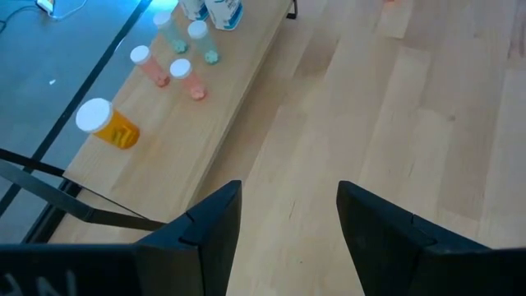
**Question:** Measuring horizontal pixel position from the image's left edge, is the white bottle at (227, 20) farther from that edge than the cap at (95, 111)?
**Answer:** yes

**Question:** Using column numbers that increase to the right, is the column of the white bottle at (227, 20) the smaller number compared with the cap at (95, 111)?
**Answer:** no

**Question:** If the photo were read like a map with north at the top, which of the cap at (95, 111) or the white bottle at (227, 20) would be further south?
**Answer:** the cap

